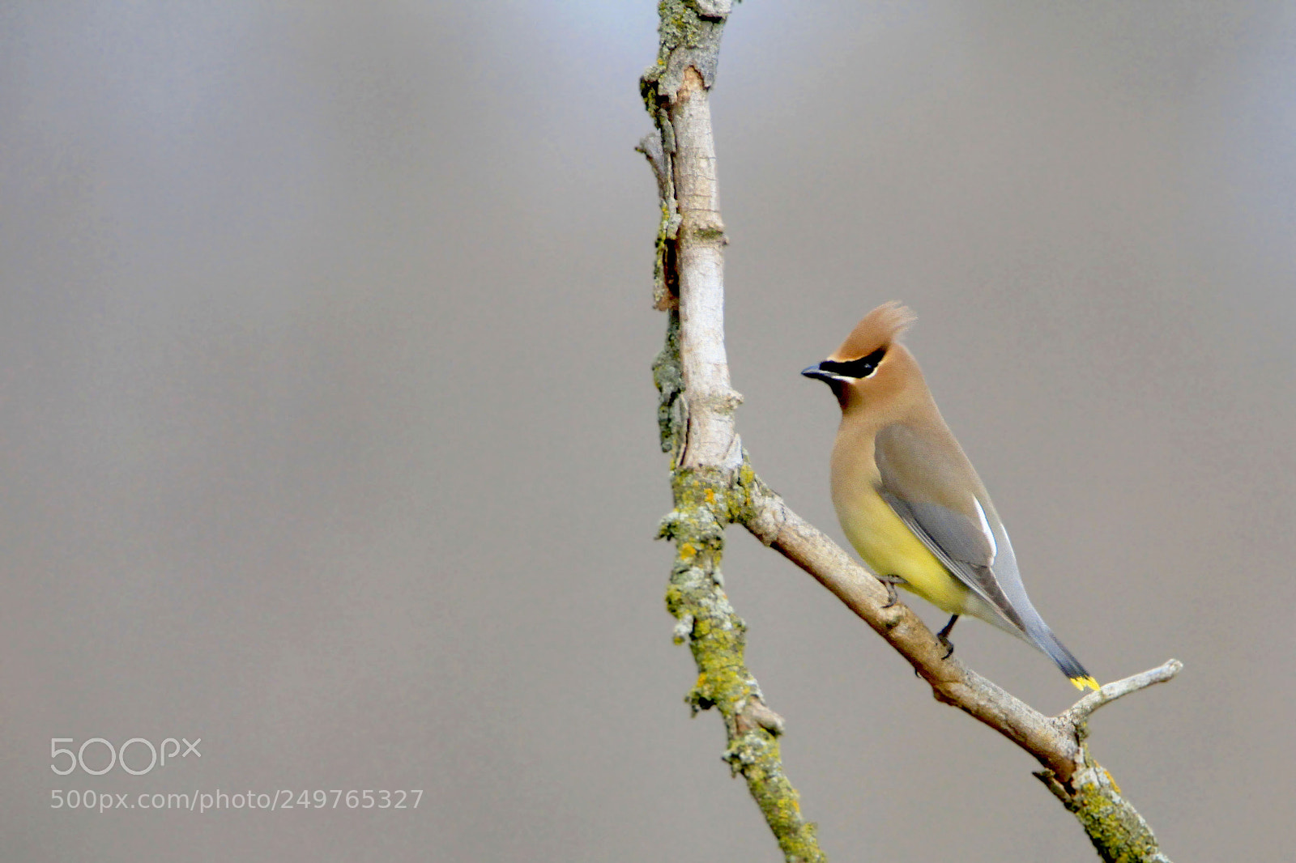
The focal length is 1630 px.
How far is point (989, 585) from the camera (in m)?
0.589
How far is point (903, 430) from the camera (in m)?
0.608
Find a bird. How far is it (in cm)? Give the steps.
Location: (922, 491)
Endpoints: (840, 347), (1077, 686)
Apparent span = sqrt((1077 - 840)^2 + (686 - 347)^2) = 414 px
Physical span: about 15.3 cm
Depth = focal length * physical span / apparent span = 1630 * 15.3 / 414 = 60.2 cm
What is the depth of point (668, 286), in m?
0.557
